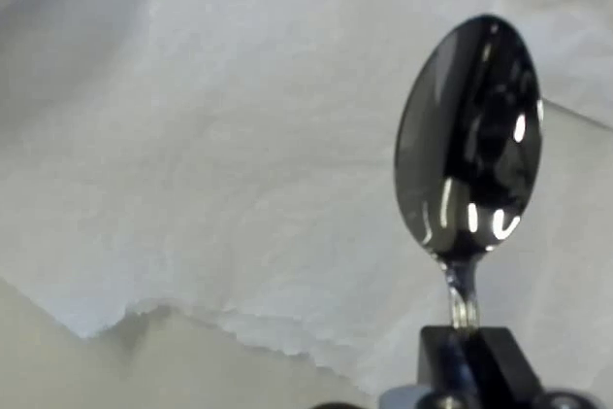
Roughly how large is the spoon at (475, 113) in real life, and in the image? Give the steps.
Real span ~ 5.6 cm
Opposite edges: (441, 268), (497, 17)
Span in the image = sqrt((497 - 441)**2 + (268 - 17)**2) = 257 px
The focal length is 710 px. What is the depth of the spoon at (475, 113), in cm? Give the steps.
Distance = focal length * real span / span in the image = 710 * 5.6 / 257 = 15.5 cm
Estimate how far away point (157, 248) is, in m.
0.227
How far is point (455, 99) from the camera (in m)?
0.158
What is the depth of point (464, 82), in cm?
15.7
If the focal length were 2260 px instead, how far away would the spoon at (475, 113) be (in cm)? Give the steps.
Distance = focal length * real span / span in the image = 2260 * 5.6 / 257 = 49.2 cm
